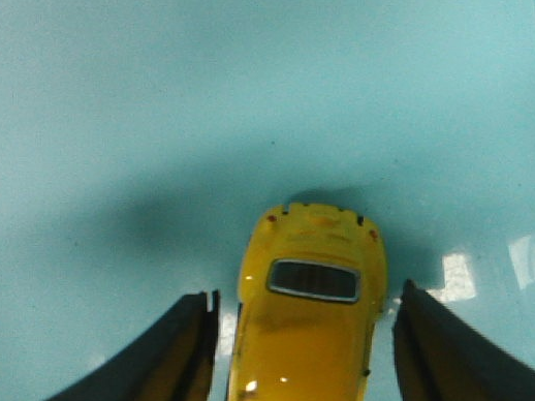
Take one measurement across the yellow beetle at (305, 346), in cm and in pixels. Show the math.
Physical span ≈ 3.8 cm
Edge pixels: (236, 335), (368, 356)
Span in pixels = √((368 − 236)² + (356 − 335)²) = 134 px
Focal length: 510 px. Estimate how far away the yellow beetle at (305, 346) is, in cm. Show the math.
Distance from the camera = focal length × physical span / span in pixels = 510 × 3.8 / 134 = 14.5 cm
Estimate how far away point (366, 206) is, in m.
0.179
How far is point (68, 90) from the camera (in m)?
0.177
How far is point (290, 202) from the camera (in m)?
0.179
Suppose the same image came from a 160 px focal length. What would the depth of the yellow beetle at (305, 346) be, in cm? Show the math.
Distance from the camera = focal length × physical span / span in pixels = 160 × 3.8 / 134 = 4.5 cm
